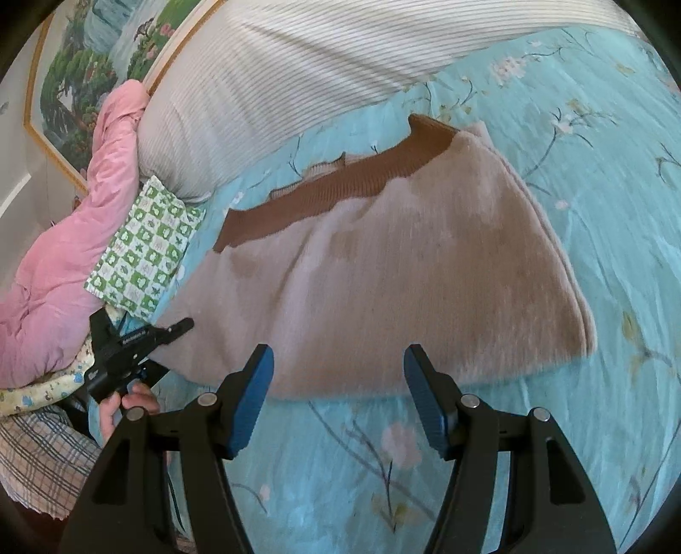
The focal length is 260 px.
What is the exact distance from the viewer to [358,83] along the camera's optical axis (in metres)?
0.38

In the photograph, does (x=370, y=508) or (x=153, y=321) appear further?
(x=153, y=321)

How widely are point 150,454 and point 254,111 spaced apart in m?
0.58

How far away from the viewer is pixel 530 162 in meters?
0.16

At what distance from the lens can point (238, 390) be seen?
0.08 metres

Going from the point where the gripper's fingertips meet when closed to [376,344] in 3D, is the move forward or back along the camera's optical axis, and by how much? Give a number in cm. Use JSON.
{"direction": "forward", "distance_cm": 2.5}

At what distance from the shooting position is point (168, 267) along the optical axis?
0.56m

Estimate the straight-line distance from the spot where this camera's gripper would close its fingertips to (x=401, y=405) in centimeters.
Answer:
4.4

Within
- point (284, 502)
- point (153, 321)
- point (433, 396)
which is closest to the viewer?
point (433, 396)

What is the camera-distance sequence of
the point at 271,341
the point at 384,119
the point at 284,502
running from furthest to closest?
the point at 384,119, the point at 271,341, the point at 284,502

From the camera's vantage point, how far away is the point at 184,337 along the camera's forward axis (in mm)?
266

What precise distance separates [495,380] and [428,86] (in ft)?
1.50

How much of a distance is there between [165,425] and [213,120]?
61.8cm

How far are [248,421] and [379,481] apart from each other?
0.08 meters

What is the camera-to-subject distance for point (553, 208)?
123mm

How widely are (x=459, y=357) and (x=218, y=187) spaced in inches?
27.35

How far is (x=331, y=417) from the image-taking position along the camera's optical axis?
0.15 m

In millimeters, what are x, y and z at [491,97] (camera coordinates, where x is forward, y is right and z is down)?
(231, 196, -239)

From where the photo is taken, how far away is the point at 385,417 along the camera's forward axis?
131 mm

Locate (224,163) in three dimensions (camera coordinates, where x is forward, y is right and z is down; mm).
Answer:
(554, -283, -296)

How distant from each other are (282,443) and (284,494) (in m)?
0.04

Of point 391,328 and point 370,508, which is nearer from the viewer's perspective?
point 370,508

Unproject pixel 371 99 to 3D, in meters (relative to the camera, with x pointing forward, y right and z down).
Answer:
(0.402, 0.060, -0.344)

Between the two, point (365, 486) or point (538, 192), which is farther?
point (538, 192)

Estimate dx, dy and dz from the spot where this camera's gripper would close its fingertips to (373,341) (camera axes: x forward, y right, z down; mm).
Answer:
(27, 20, -1)

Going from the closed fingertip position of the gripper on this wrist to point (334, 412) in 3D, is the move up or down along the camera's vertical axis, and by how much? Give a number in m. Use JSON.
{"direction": "down", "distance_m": 0.044}

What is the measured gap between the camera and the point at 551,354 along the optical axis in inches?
3.36
